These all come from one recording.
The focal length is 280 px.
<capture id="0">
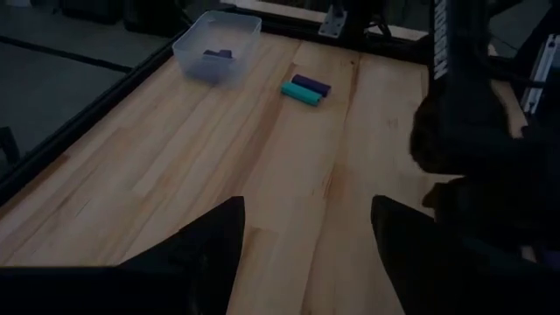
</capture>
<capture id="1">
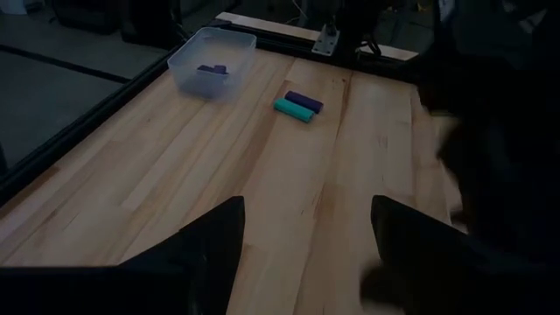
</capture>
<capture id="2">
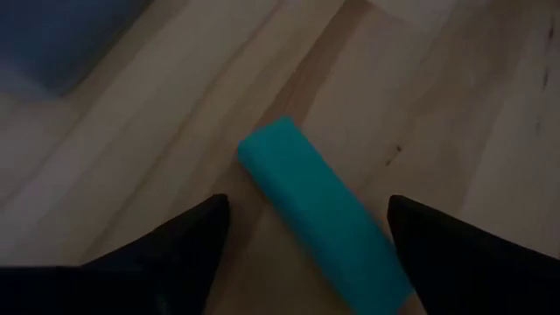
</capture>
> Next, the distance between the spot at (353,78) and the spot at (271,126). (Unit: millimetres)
46mm
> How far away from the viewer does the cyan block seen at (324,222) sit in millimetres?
88mm
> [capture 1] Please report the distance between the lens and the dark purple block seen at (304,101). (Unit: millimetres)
551mm
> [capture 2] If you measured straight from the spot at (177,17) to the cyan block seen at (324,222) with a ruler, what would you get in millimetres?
103mm
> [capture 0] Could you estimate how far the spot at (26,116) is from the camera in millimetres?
1621mm
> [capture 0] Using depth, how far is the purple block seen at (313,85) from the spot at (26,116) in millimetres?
1882mm
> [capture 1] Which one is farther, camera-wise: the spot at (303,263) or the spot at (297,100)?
The spot at (297,100)
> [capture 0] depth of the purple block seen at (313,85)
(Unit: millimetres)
539mm
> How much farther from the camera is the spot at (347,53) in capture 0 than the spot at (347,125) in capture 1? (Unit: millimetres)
122mm
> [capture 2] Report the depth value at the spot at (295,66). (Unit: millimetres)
117mm
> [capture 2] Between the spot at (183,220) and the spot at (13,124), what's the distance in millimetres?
77mm
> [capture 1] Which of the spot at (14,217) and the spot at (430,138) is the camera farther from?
The spot at (430,138)
